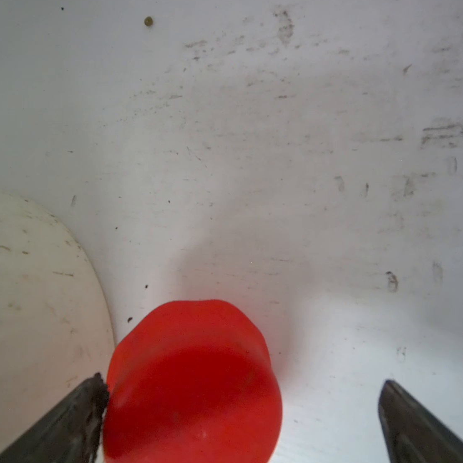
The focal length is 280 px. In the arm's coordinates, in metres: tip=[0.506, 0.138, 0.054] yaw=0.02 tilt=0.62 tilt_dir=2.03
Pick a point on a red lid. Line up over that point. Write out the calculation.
Red lid: pixel (175, 426)
Spot straight below the gripper: (246, 386)
Error right in the image ≈ -0.021 m
Error up in the image ≈ -0.010 m
Image right, in the arm's axes = (cos(yaw), sin(yaw)) = (cos(0.02), sin(0.02)) = (1.000, 0.020)
Image up, in the arm's axes = (-sin(yaw), cos(yaw)) = (-0.020, 1.000)
Move = error right × image right + error up × image up = -0.021 × (1.000, 0.020) + (-0.010) × (-0.020, 1.000) = (-0.021, -0.010) m
Target = tip + move = (0.506, 0.138) + (-0.021, -0.010) = (0.485, 0.128) m
Length of the move = √((-0.021)² + (-0.010)²) = 0.023 m
Lined up already (within 0.02 m)? 0.023 ≥ 0.02, so no
